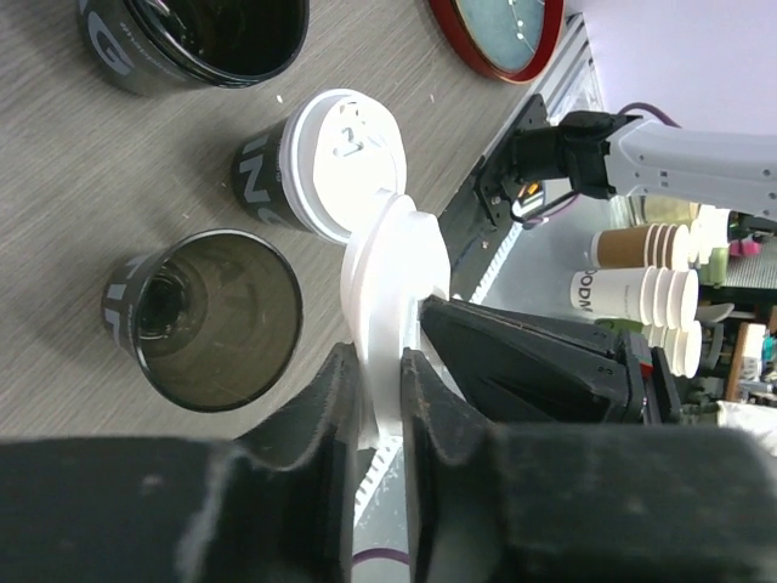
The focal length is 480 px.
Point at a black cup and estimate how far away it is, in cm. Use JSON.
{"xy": [206, 310], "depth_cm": 31.3}
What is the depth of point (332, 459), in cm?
6.8
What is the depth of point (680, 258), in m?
0.735
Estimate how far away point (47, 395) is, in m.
0.256
